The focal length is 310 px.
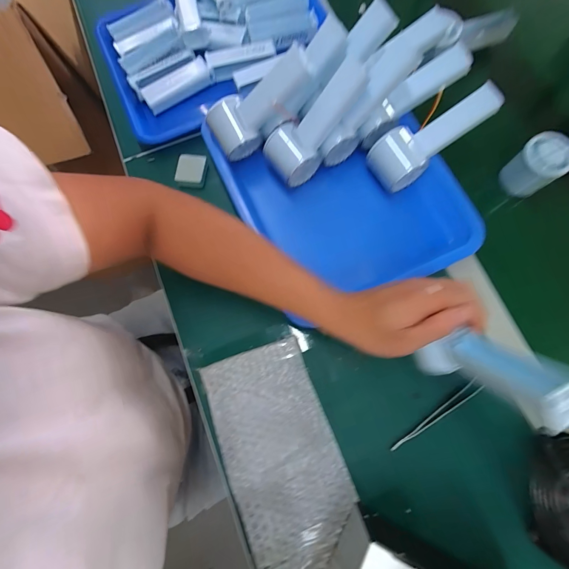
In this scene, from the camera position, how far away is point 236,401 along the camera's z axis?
0.363 metres

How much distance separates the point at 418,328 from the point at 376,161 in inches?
8.90

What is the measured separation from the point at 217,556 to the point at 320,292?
3.656ft

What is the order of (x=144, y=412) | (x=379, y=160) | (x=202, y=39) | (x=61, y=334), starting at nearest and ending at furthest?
(x=61, y=334) → (x=144, y=412) → (x=379, y=160) → (x=202, y=39)

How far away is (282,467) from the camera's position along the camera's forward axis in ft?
1.122

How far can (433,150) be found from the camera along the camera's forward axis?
0.383 meters

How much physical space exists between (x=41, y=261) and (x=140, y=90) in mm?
357

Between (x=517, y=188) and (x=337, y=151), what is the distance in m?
0.249

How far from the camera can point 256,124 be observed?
0.390 m

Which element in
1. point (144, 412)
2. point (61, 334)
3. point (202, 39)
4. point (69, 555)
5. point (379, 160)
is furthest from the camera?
point (202, 39)

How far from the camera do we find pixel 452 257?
1.205ft

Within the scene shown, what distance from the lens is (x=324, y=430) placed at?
1.148ft

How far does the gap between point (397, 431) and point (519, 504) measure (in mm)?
149

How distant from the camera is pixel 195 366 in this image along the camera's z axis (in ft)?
1.246

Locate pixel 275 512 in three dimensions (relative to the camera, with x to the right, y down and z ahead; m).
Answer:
(-0.010, 0.250, 0.336)

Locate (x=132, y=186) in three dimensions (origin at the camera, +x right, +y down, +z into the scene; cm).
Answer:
(-14.1, -9.1, 28.5)

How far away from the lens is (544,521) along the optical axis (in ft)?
1.031

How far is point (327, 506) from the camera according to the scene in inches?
13.14

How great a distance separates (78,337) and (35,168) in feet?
0.439

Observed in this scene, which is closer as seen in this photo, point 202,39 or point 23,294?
point 23,294

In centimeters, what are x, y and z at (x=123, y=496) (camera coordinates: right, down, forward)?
(-13.4, 17.6, 25.5)

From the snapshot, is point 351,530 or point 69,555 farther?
point 351,530

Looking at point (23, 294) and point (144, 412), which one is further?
point (144, 412)
